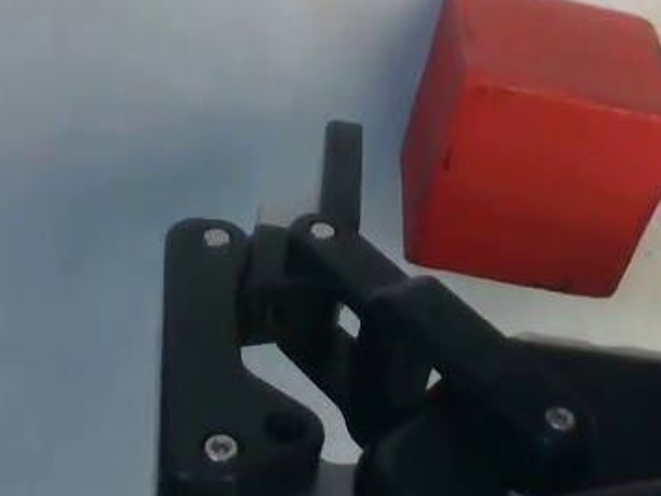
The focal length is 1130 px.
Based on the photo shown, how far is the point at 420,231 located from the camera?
0.247 metres

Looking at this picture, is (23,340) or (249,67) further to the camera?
(23,340)

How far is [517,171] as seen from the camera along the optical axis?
0.236 meters

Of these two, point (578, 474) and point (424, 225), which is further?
point (424, 225)

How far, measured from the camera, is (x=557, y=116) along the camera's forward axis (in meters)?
0.228

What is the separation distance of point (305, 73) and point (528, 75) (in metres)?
0.071

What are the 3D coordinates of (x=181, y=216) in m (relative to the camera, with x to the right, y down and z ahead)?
(-0.040, -0.008, 0.311)

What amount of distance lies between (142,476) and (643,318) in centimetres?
16.9

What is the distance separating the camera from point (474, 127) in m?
0.230

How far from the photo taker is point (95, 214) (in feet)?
1.023

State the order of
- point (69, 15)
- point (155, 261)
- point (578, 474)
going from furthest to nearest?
point (155, 261)
point (69, 15)
point (578, 474)

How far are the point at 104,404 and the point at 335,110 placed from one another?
0.414 feet

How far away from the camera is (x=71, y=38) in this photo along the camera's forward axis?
283mm

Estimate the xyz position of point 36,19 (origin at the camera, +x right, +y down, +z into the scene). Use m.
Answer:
(-0.069, -0.054, 0.281)

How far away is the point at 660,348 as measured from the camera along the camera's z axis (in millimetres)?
330

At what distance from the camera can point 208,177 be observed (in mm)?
303

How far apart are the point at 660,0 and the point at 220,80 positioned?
10.8cm

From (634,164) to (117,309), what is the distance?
0.531 ft

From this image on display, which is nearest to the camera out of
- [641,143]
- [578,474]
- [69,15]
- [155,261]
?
[578,474]

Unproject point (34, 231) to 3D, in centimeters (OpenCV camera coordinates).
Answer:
(-8.0, -0.4, 31.6)

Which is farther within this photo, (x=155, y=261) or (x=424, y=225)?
(x=155, y=261)

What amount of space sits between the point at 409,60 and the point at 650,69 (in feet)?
0.202

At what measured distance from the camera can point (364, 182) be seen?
30.2 centimetres
